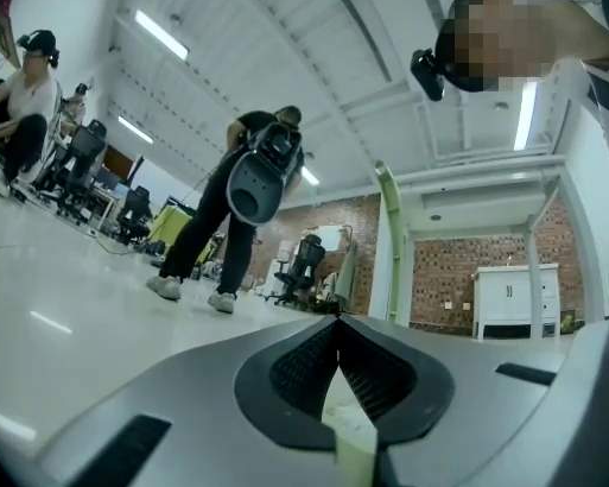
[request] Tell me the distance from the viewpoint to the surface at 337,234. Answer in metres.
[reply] 3.034 metres
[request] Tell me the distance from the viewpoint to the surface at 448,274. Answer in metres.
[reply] 2.076 metres
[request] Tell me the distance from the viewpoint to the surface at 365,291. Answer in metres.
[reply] 2.819 metres
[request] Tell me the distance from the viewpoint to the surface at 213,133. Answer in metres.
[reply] 3.638 metres
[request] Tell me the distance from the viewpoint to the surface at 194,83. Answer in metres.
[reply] 2.254 metres
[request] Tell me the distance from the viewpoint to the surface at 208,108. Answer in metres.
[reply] 2.956 metres
